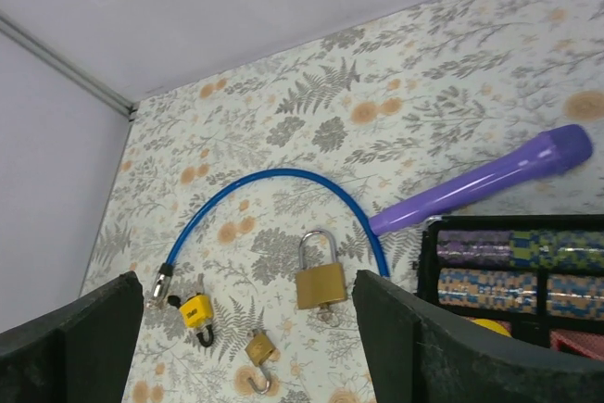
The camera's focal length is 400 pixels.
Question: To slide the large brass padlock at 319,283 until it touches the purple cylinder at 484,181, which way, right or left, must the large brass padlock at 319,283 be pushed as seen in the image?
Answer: right

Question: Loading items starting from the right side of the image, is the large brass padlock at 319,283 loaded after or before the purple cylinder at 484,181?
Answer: after

